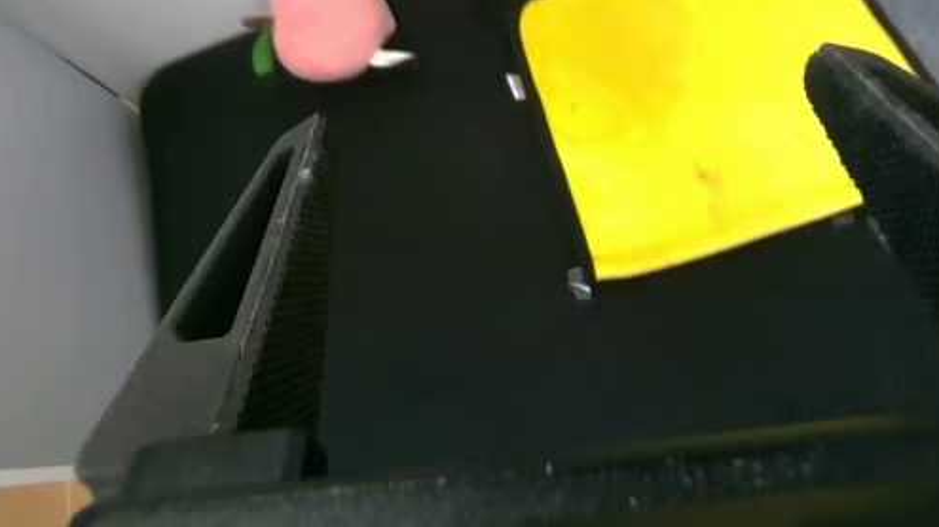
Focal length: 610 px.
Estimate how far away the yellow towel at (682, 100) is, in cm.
53.8
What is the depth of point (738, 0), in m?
0.566
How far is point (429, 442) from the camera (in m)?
0.448
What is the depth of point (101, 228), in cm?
54.1
